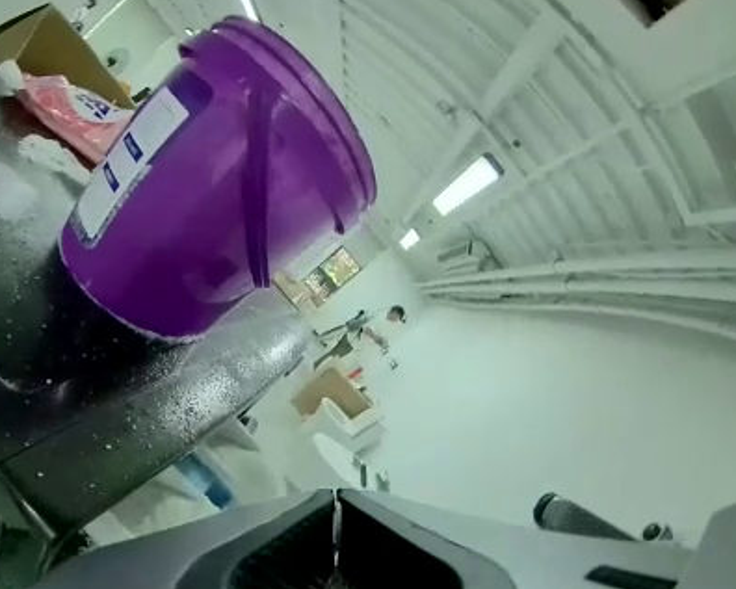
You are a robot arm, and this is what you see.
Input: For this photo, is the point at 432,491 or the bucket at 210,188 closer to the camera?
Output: The bucket at 210,188
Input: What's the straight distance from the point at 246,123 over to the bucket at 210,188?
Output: 3.3 cm
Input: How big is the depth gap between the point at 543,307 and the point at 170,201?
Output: 223.9 cm
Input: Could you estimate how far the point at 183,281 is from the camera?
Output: 13.7 cm
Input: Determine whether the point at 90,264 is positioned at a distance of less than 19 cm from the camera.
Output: Yes
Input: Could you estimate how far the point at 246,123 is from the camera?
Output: 11.0 cm
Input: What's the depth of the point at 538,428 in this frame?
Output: 138.3 cm
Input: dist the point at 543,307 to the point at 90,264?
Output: 282.3 cm
